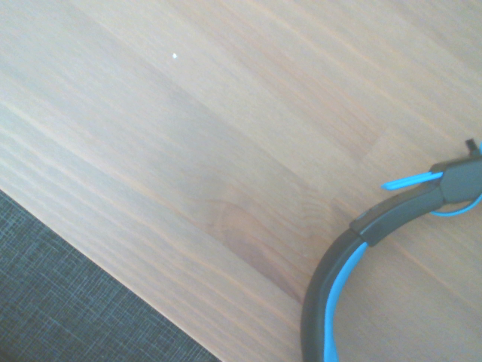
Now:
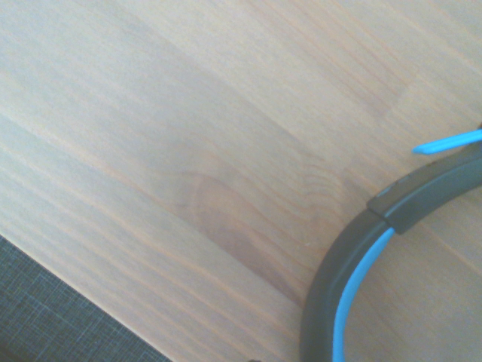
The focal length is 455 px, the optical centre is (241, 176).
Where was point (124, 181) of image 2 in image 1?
[168, 206]
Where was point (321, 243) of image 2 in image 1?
[316, 255]
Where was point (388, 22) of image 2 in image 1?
[364, 91]
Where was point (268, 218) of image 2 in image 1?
[275, 235]
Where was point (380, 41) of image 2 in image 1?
[358, 104]
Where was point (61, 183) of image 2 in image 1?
[121, 207]
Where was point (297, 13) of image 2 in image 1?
[297, 84]
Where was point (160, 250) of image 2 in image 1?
[193, 259]
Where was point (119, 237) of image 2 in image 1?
[163, 249]
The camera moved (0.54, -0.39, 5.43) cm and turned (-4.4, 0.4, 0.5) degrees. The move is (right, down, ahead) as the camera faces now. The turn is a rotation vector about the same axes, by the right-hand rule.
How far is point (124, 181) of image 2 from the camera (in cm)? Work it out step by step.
Same point in image 1: (168, 206)
Lens distortion: small
Without the rotation = (168, 206) rotated by (4.4, -0.4, -0.5) degrees = (165, 172)
Shift in x = 165 − 124 = 41 px
Pixels from centre = 165 − 241 = -76 px
Depth = (focal length × move right − pixels from centre × move ahead) ÷ shift = (455 × 0.54 − (-76) × 5.43) ÷ 41 = (245.7 − (-412.68)) ÷ 41 = 658.38 ÷ 41 = 16.1 cm
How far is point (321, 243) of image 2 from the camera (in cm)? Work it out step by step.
Same point in image 1: (316, 255)
Lens distortion: small
Without the rotation = (316, 255) rotated by (4.4, -0.4, -0.5) degrees = (313, 219)
Shift in y = 219 − 243 = -24 px
Pixels from centre = 219 − 176 = 43 px
Depth = (focal length × move down − pixels from centre × move ahead) ÷ shift = (455 × (-0.39) − 43 × 5.43) ÷ (-24) = (-177.45 − 233.49) ÷ (-24) = -410.94 ÷ (-24) = 17.1 cm
